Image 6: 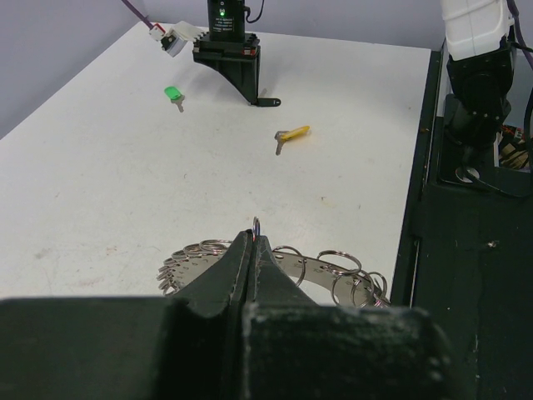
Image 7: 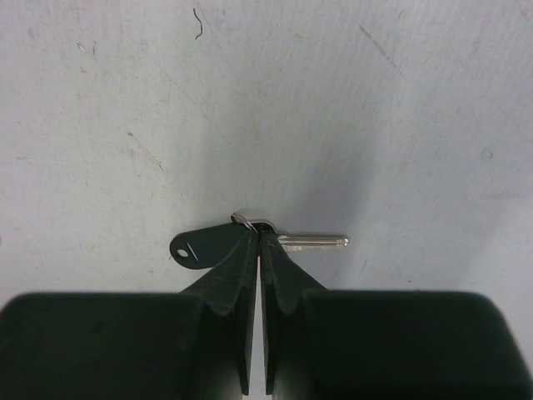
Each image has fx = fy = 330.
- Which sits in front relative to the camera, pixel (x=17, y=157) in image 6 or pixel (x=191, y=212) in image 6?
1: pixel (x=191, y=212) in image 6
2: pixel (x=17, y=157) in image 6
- 1
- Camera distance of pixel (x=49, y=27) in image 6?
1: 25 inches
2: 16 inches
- 1
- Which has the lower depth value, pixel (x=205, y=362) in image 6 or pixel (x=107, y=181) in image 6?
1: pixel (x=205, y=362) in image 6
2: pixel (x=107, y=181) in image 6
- 1
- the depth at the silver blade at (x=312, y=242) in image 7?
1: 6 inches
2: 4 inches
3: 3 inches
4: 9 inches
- 1
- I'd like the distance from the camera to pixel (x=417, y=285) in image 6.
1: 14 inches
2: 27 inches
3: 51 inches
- 1
